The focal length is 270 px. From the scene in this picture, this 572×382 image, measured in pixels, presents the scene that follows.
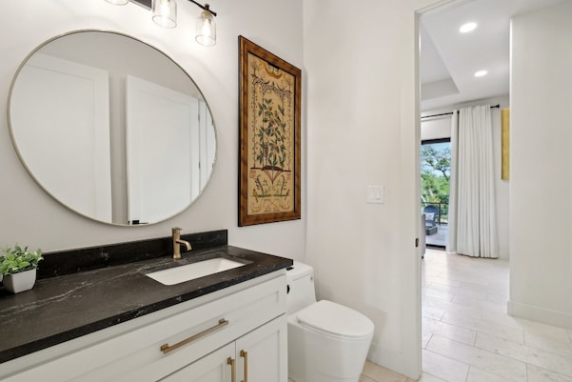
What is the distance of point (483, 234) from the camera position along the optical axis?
4.79m

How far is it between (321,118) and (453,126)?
4.05 metres

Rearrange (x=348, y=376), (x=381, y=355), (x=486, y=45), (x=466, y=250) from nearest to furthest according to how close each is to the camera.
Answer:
(x=348, y=376) → (x=381, y=355) → (x=486, y=45) → (x=466, y=250)

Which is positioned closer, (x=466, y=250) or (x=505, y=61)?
(x=505, y=61)

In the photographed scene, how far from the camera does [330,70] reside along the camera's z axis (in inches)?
85.1

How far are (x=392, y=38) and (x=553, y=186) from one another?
205 centimetres

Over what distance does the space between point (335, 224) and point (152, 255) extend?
1340 mm

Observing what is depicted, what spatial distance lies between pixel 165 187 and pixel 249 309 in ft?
2.53

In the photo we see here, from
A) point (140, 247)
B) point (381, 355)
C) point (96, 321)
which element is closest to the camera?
point (96, 321)

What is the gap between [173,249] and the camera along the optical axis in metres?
1.40

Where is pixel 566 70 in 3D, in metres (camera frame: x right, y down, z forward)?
(2.46, -1.06, 2.43)

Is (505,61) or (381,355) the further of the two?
(505,61)

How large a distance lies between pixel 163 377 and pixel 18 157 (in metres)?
0.95

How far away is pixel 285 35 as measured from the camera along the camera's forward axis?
2.14m

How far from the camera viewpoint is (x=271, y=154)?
2.02 metres

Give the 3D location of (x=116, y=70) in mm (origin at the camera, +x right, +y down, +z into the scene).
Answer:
(-797, -564, 1263)

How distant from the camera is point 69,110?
112 centimetres

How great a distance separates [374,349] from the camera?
1.97 metres

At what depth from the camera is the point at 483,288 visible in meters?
3.43

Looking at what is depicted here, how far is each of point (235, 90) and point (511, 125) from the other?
2.68 meters

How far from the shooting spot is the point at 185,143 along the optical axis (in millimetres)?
1537

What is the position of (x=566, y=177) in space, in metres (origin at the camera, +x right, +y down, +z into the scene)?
(2.45, -0.12, 2.45)

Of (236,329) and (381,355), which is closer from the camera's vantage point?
(236,329)
